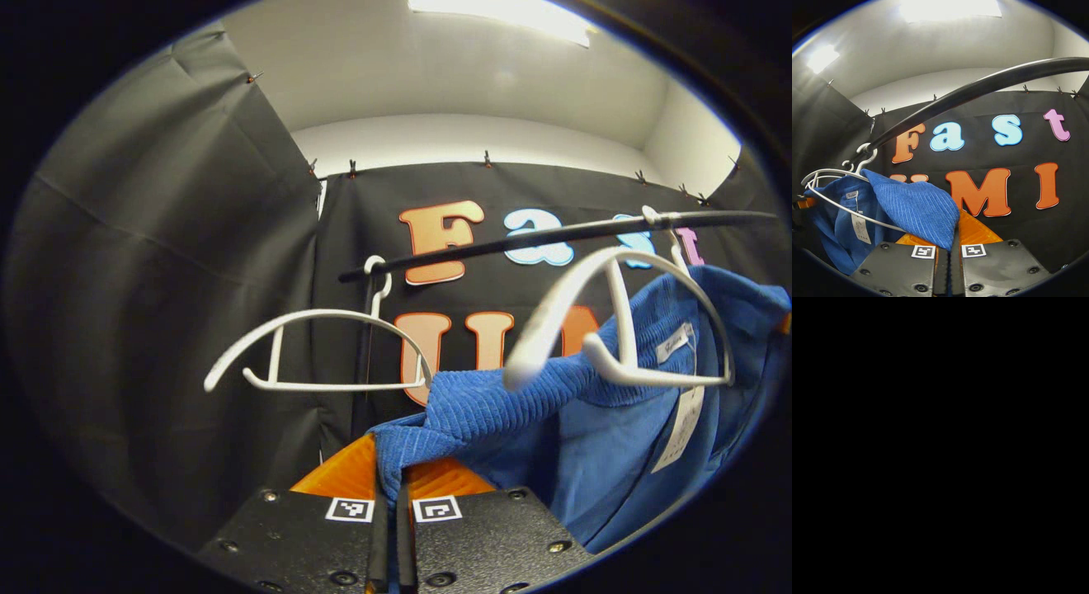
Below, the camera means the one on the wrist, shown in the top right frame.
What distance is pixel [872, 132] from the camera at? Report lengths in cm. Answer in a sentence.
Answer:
The camera is separated from pixel [872, 132] by 116 centimeters.
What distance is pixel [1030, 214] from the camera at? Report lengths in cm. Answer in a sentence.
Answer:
The camera is separated from pixel [1030, 214] by 53 centimeters.
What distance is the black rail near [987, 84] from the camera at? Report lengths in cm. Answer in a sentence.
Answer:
The camera is separated from the black rail near [987, 84] by 12 centimeters.
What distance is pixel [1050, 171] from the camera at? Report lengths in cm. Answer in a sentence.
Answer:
The camera is separated from pixel [1050, 171] by 59 centimeters.
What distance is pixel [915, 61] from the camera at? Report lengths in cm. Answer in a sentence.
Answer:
The camera is separated from pixel [915, 61] by 167 centimeters.
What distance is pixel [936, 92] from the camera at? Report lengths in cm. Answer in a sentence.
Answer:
The camera is separated from pixel [936, 92] by 172 centimeters.
